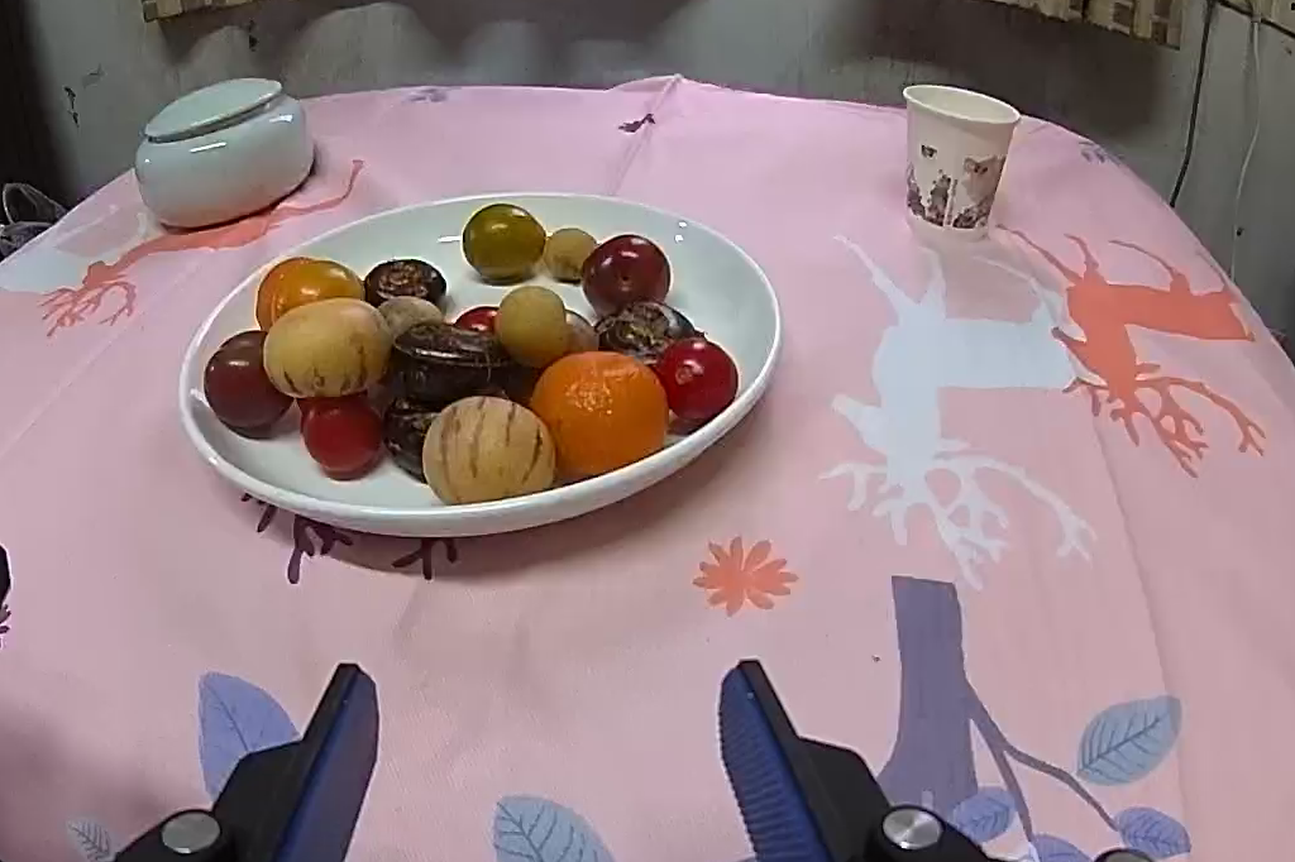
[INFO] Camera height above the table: 20.0 centimetres
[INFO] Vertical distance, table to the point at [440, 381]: 4.3 centimetres
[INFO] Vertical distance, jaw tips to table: 8.3 centimetres
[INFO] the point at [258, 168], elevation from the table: 2.9 centimetres
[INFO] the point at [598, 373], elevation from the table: 4.4 centimetres
